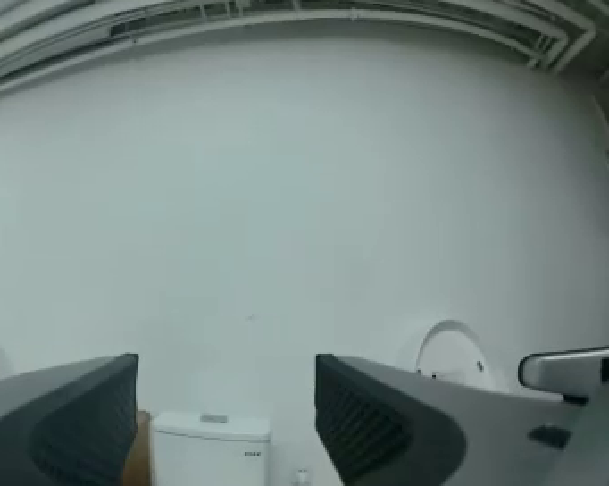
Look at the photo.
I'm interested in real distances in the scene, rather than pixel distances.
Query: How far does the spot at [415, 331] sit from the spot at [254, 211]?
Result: It's about 76.6 cm.
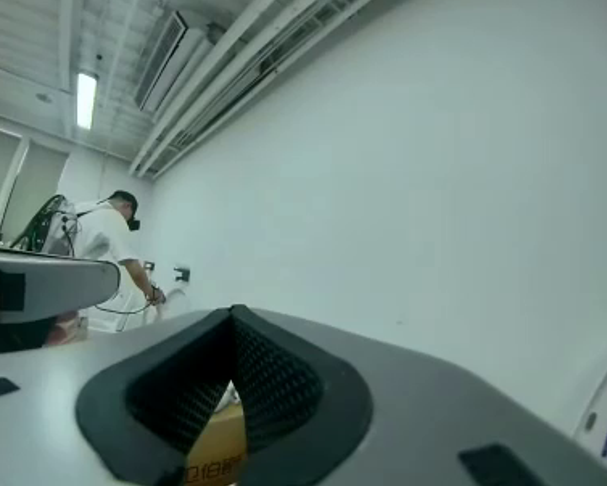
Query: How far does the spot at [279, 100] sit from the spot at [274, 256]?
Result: It's about 104.0 cm.
